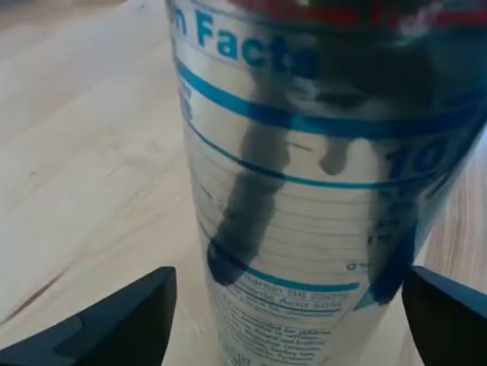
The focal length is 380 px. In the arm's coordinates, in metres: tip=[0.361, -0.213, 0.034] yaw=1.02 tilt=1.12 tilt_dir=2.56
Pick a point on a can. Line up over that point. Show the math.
Can: at (341, 92)
Going straight down, the gripper lands at: (271, 346)
Error right in the image ≈ -0.003 m
Error up in the image ≈ -0.018 m (measured parallel to the ground, though from here the point appears above the landing spot)
Image right, in the arm's axes = (cos(yaw), sin(yaw)) = (cos(1.02), sin(1.02)) = (0.523, 0.852)
Image up, in the arm's axes = (-sin(yaw), cos(yaw)) = (-0.852, 0.523)
Move = error right * image right + error up * image up = -0.003 * (0.523, 0.852) + (-0.018) * (-0.852, 0.523) = (0.014, -0.012) m
Goal = tip + move = (0.361, -0.213) + (0.014, -0.012) = (0.375, -0.225) m
Distance to move = sqrt(0.014^2 + (-0.012)^2) = 0.018 m
Lined up to begin with (within 0.02 m)? 0.018 < 0.02, so yes
